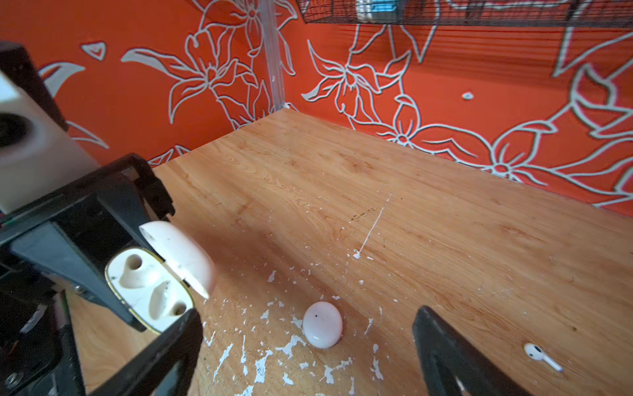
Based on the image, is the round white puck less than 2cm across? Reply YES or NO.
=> NO
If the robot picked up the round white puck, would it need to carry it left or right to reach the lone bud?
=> right
